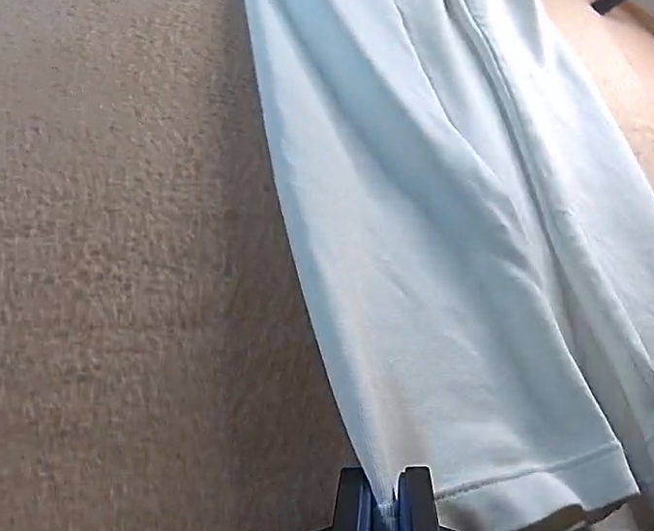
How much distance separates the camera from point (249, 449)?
About 12.1 centimeters
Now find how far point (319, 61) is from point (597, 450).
About 15.9 centimeters
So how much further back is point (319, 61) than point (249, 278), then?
About 6.1 centimeters
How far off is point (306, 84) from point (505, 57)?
About 12.0 centimeters
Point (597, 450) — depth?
About 14.4 centimeters
